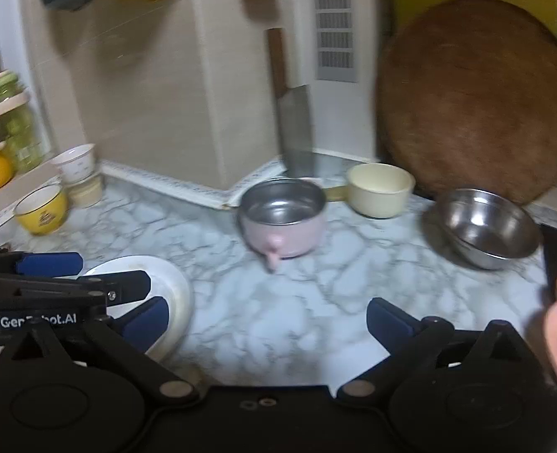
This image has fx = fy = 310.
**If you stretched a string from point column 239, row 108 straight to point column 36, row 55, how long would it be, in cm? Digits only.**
53.6

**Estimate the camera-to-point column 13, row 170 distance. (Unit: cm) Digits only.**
53.0

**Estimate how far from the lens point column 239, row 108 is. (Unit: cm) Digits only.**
42.8

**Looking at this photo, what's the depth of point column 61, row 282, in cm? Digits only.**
11.0

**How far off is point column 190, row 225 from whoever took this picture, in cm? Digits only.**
51.9

